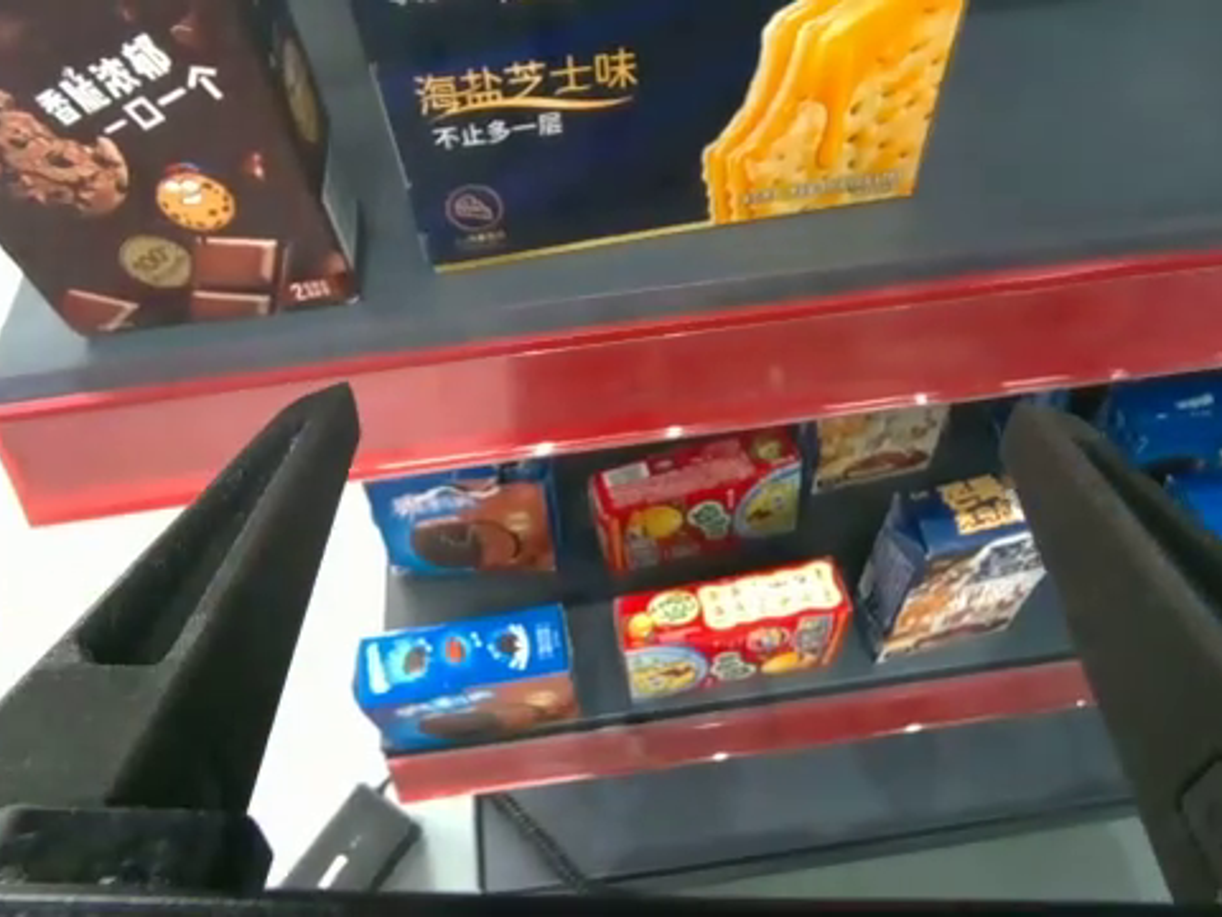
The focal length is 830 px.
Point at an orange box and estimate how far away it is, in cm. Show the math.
Position in the image: (719, 632)
Edge pixels: (624, 650), (852, 607)
Span in pixels = sqrt((852 - 624)**2 + (650 - 607)**2) = 232 px
True span ~ 14.2 cm
Depth = focal length * true span / span in pixels = 830 * 14.2 / 232 = 50.8 cm
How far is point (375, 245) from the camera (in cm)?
25.7
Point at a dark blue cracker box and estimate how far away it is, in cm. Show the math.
Position in the image: (464, 683)
Edge pixels: (358, 700), (572, 663)
Span in pixels = sqrt((572 - 358)**2 + (700 - 663)**2) = 217 px
True span ~ 12.8 cm
Depth = focal length * true span / span in pixels = 830 * 12.8 / 217 = 49.0 cm
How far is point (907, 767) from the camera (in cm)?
90.2
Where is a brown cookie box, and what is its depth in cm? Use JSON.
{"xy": [113, 118], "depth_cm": 18.9}
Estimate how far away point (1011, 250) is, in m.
0.243
